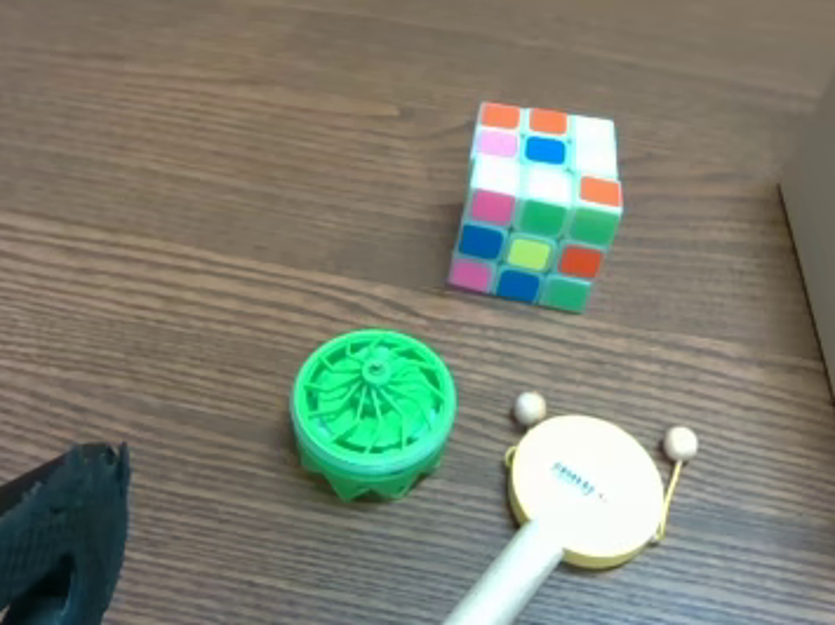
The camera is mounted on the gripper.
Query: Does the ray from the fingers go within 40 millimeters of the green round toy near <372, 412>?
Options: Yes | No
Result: No
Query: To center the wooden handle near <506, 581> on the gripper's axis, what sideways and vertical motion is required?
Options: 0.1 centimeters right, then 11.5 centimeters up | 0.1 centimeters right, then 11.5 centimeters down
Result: 0.1 centimeters right, then 11.5 centimeters down
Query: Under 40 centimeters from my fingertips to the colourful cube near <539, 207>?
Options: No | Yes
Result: Yes
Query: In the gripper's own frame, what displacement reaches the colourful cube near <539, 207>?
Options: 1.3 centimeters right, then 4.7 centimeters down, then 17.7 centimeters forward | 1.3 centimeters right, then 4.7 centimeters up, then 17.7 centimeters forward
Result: 1.3 centimeters right, then 4.7 centimeters down, then 17.7 centimeters forward
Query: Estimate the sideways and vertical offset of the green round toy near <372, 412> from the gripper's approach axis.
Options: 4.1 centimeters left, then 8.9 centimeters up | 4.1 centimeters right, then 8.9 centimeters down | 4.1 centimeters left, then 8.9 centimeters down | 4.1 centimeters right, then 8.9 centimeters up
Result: 4.1 centimeters left, then 8.9 centimeters down
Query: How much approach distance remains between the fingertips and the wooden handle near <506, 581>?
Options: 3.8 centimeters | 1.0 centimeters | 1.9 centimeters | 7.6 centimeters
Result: 7.6 centimeters
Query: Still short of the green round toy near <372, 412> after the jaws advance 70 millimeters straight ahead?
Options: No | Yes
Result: Yes
